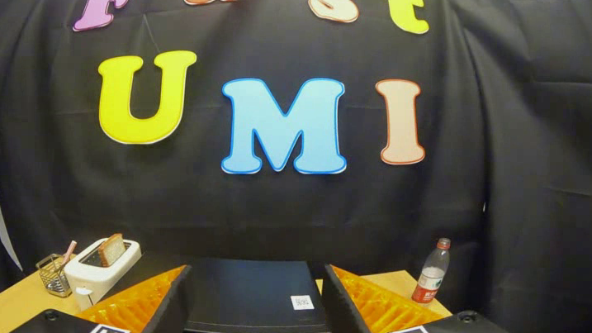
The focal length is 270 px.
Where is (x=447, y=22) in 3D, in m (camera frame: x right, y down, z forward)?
(0.631, -0.640, 0.770)

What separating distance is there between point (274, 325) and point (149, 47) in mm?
822

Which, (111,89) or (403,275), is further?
(403,275)

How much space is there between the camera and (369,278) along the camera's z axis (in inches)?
29.59

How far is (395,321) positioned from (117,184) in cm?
76.0

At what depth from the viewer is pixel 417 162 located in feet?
2.57

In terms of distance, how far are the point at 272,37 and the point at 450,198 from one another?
80.9 centimetres

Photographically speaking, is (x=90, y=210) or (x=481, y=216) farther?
(x=481, y=216)

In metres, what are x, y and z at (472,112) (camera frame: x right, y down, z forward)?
(0.632, -0.208, 0.765)

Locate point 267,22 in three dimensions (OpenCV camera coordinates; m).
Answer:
(-0.074, -0.490, 0.679)

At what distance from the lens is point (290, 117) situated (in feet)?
2.31

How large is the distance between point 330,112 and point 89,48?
802 millimetres

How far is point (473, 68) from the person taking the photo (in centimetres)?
76.1

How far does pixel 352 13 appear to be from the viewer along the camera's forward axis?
731 millimetres

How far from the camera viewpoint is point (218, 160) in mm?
675

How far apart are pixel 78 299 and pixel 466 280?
3.911 feet

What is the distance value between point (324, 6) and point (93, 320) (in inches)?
37.32

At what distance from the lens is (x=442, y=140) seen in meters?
0.78

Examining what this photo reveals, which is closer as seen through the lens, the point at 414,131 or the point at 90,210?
the point at 90,210

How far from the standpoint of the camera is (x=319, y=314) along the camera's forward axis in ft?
1.01

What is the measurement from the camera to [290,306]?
1.079ft
